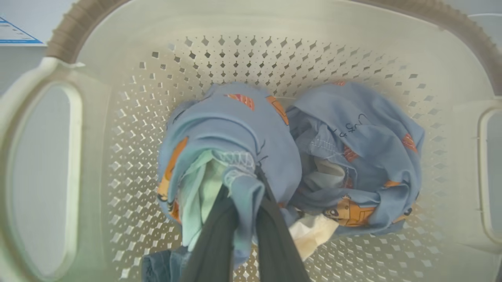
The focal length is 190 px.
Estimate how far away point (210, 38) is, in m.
0.132
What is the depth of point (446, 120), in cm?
14.4
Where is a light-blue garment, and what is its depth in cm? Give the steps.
Location: (344, 116)
Edge pixels: (354, 83), (357, 234)
Size in the image = sqrt((357 - 354)**2 + (234 - 83)**2) = 151 px
Physical size ~ 13.7 cm
Depth = focal length * physical size / size in the image = 190 * 13.7 / 151 = 17.2 cm
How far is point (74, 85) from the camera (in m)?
0.103
